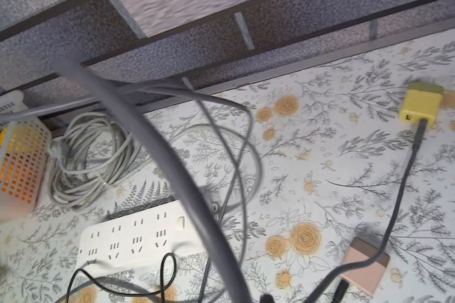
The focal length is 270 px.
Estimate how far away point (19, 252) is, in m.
0.52
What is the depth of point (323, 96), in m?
0.43
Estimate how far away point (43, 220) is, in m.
0.53
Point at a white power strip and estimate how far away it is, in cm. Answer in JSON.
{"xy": [127, 242], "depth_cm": 40.5}
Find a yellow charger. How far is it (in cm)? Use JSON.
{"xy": [422, 101], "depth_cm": 34.2}
